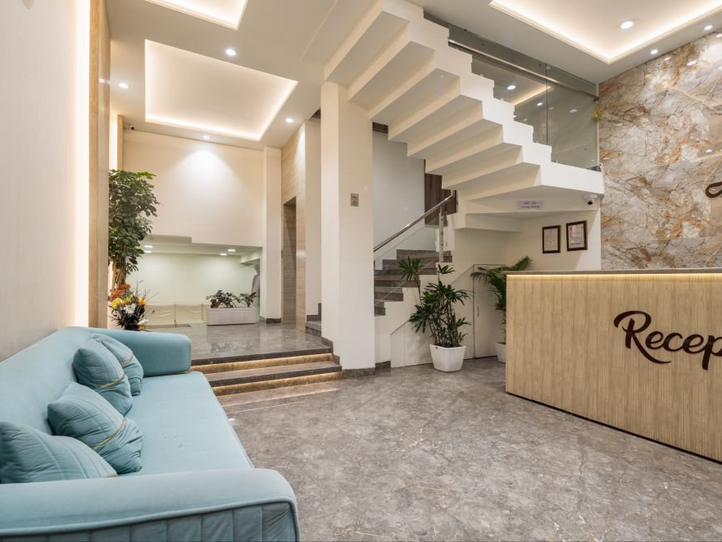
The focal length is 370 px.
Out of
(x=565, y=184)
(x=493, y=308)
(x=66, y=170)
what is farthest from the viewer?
(x=493, y=308)

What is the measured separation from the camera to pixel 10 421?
3.55 feet

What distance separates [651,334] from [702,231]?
264 cm

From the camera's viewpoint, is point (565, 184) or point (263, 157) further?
point (263, 157)

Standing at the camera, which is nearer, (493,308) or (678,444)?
(678,444)

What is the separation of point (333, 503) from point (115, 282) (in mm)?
4763

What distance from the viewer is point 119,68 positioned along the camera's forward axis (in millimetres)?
5007

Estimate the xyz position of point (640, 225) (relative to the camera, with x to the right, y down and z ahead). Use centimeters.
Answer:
(378, -61, 506)

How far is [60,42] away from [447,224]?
4.96 meters

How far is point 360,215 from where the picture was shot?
4.89 m

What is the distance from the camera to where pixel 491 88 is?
411cm

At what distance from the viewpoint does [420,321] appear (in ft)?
17.6

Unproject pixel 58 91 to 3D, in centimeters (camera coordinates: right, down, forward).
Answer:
(-200, -119, 244)

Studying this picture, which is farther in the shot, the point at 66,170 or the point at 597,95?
the point at 597,95

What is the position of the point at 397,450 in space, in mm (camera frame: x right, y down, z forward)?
(262, 1305, 2707)

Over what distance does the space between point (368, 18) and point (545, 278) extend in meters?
3.17

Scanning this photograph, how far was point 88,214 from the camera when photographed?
325 cm

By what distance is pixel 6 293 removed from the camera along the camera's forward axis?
1646mm

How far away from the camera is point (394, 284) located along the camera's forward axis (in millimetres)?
5547

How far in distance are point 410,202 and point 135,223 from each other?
17.3 feet

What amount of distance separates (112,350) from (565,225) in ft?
19.6

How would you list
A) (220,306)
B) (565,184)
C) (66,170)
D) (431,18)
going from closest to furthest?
(66,170)
(431,18)
(565,184)
(220,306)

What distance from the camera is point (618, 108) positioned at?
213 inches
